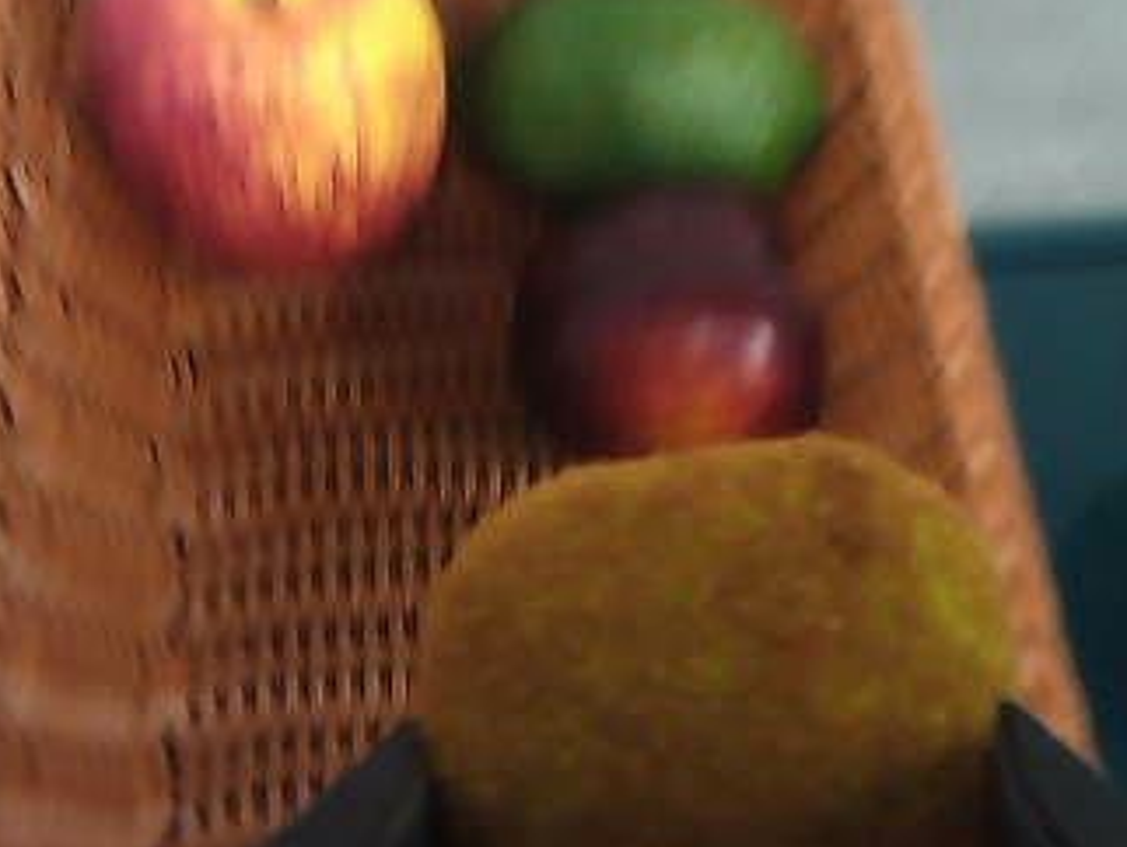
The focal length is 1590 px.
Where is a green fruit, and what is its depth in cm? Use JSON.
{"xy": [628, 78], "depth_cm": 33.6}
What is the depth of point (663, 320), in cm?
30.8
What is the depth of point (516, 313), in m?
0.339
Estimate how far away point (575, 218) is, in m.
0.334
